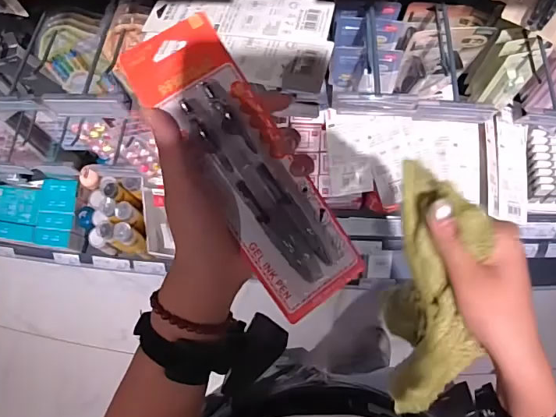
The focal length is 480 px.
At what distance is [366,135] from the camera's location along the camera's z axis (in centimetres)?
74.4

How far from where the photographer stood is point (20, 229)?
4.080ft

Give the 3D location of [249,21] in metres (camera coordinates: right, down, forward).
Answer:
(-0.031, -0.198, 0.481)

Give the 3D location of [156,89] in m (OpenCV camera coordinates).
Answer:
(-0.079, -0.076, 0.297)

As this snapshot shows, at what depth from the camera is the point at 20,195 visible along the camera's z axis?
1.286 m

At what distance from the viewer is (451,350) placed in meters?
0.288

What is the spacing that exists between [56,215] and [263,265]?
1.134 metres

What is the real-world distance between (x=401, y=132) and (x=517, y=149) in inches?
7.68

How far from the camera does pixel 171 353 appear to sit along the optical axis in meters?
0.315

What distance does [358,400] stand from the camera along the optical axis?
0.406 m

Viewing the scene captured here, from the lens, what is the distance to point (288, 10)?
48.2cm

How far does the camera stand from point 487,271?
0.274m

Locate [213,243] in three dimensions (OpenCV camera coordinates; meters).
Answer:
(-0.040, 0.022, 0.296)

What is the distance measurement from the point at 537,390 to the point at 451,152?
0.490m

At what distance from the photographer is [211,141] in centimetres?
29.8
